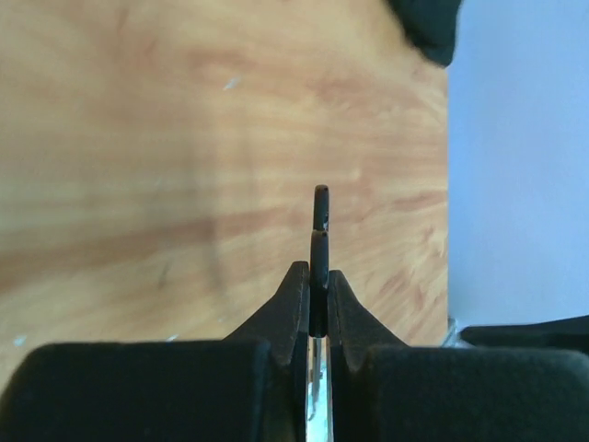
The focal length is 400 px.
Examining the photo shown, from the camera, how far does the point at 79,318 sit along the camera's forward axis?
0.176 metres

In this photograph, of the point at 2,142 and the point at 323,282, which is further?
the point at 2,142

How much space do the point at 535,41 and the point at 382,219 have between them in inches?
17.89

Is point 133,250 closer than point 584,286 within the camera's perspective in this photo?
Yes

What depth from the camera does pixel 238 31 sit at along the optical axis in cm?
25.0

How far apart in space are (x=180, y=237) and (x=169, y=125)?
0.193 ft

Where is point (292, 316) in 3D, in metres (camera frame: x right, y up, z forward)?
(0.000, -0.023, 0.095)

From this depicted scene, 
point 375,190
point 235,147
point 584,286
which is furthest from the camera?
point 584,286

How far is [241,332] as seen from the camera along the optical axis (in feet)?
0.288

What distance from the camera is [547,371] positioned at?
32 millimetres

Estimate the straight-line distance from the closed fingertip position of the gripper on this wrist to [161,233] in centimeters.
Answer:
9.9

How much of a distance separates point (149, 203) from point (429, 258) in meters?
0.490

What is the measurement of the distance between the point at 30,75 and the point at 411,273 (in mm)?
475

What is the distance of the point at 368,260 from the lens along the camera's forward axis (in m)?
0.415

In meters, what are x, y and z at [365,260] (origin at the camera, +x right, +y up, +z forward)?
(0.074, -0.041, 0.409)

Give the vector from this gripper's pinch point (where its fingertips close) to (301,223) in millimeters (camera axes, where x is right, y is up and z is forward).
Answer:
(-3, 18, 164)

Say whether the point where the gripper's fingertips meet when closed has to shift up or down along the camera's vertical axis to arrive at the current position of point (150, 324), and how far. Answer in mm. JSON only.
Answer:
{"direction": "down", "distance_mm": 32}

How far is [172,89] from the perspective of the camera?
0.211m

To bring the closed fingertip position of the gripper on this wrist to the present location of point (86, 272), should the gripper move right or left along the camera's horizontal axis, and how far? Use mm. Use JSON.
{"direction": "left", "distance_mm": 99}

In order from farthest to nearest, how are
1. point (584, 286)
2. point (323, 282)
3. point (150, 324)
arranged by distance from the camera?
point (584, 286) > point (150, 324) > point (323, 282)

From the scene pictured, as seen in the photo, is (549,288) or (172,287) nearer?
(172,287)

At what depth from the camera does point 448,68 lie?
706 millimetres

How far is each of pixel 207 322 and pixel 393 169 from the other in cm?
31.0

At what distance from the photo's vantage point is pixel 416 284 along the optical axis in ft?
1.808

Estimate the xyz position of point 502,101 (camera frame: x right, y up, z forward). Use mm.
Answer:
(359, 206, 664)

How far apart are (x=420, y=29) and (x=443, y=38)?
37 mm

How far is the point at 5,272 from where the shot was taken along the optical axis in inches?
6.07
